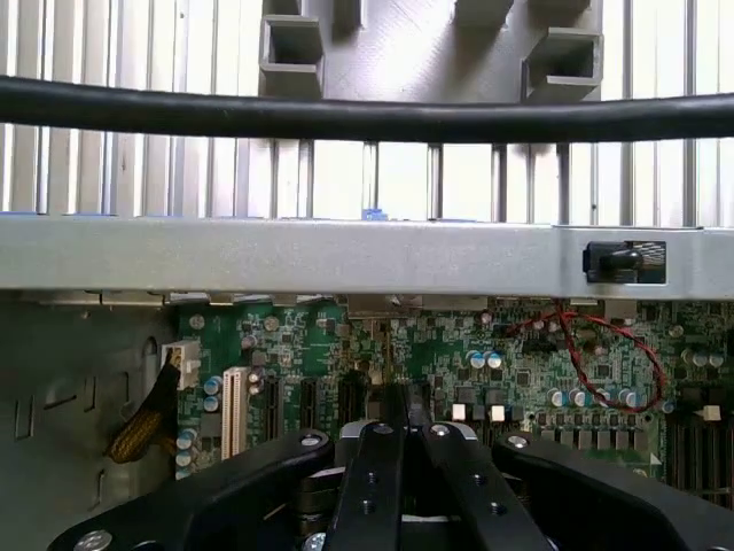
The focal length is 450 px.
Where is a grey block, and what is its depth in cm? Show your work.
Position in the image: (562, 69)
Edges: (522, 65), (601, 65)
Span in pixels = 601 − 522 = 79 px
Real span ≈ 4.6 cm
Depth = focal length × real span ÷ span in pixels = 450 × 4.6 ÷ 79 = 26.2 cm
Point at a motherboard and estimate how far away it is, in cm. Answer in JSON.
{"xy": [493, 367], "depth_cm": 24.3}
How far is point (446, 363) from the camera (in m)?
0.252
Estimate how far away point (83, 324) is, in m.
0.177
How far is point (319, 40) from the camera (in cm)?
24.2
